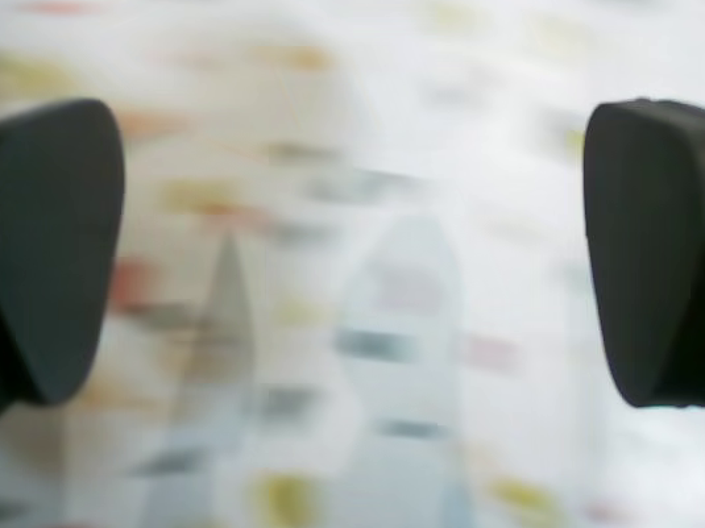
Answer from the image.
* **the spot at pixel x=539, y=332 ↔ the spot at pixel x=460, y=483 distance (inches):** 1.6
* **distance camera to the spot at pixel x=355, y=37 (inches):** 6.6
* **farther from lens, the spot at pixel x=617, y=294 or the spot at pixel x=289, y=520:** spot at pixel x=289, y=520
